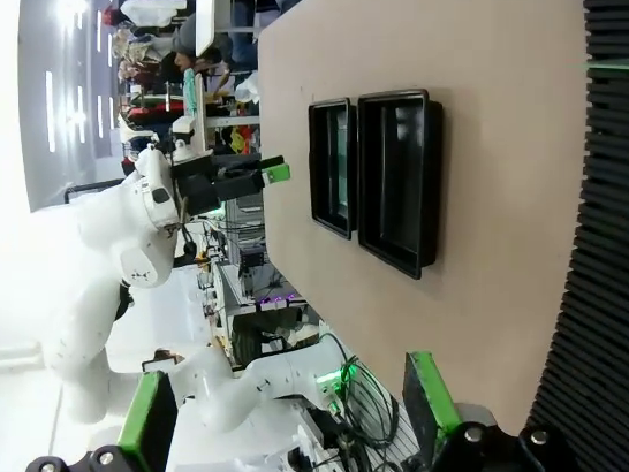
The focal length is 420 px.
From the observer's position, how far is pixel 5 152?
127.30 inches

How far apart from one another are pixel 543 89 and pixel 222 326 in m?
2.623

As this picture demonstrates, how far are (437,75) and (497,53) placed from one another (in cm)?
8.6

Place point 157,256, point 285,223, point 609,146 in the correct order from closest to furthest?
point 609,146
point 157,256
point 285,223

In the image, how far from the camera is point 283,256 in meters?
0.964

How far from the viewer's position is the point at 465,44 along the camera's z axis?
0.338 m

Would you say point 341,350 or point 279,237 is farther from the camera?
point 341,350

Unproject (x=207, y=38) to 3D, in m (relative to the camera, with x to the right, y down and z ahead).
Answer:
(-0.492, -0.931, 1.765)

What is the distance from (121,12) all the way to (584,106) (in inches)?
174.23

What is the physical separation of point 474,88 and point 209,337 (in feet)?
9.131

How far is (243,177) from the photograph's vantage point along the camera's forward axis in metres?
0.564

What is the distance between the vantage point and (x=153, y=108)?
3.618 m

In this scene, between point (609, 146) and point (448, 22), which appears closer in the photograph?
point (609, 146)

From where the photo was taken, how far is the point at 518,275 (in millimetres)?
320

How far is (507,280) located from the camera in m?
0.332

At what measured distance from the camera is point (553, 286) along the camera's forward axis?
0.284 m

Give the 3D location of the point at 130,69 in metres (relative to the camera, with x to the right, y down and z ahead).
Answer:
(-2.333, -2.166, 4.716)

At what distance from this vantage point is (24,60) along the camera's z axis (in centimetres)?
330.5

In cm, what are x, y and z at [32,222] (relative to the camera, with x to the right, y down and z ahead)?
(-281.1, -17.5, 351.6)

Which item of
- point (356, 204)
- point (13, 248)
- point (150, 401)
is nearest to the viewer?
point (150, 401)

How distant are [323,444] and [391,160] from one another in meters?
0.947

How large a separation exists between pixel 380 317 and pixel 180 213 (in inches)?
12.74

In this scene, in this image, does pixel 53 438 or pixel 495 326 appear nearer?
pixel 495 326
